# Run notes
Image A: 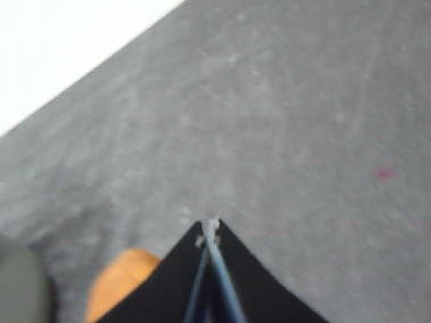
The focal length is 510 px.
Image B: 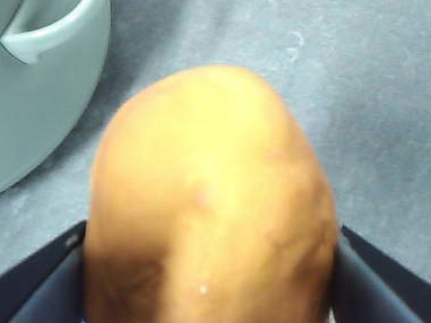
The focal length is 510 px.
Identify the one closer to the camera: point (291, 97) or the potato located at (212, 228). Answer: The potato located at (212, 228)
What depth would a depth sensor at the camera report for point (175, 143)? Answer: Around 10.3 cm
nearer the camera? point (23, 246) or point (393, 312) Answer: Point (393, 312)
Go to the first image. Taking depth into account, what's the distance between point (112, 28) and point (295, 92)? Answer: Around 48.2 cm
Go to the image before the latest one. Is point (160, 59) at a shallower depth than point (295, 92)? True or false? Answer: False
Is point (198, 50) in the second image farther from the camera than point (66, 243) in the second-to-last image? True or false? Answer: False
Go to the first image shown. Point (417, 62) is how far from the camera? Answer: Around 34.1 cm
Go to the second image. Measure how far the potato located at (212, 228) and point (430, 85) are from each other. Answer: Around 26.9 cm
